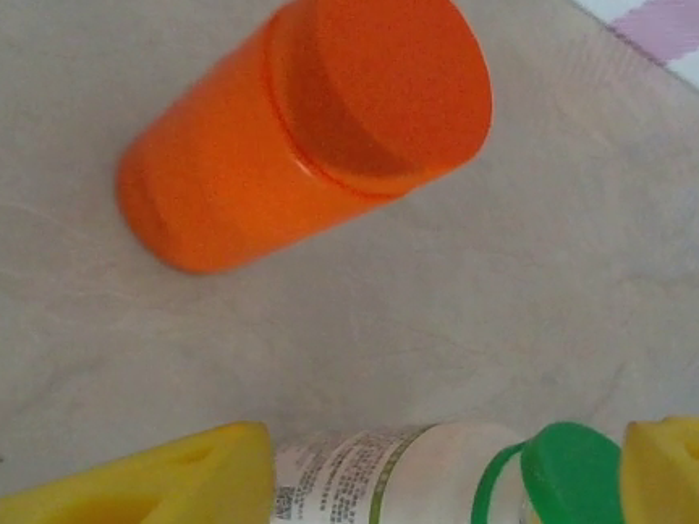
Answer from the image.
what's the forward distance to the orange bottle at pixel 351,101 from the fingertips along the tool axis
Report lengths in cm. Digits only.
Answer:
5.0
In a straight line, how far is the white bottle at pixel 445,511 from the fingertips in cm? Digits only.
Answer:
5.7
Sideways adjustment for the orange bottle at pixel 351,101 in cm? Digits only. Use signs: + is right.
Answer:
-1.8
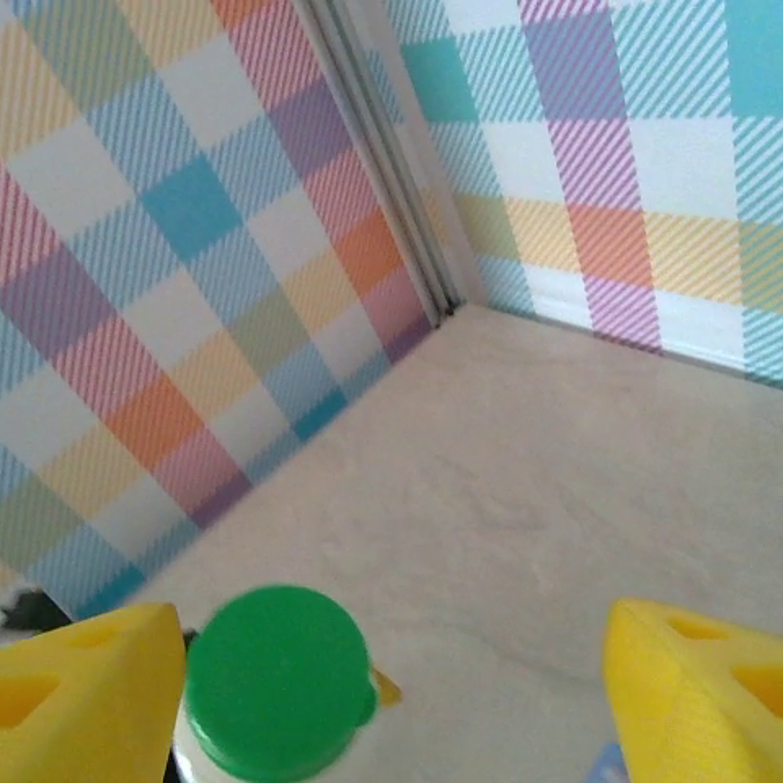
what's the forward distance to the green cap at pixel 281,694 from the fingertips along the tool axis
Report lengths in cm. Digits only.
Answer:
2.2
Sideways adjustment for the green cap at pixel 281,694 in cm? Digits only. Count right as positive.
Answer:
-2.1
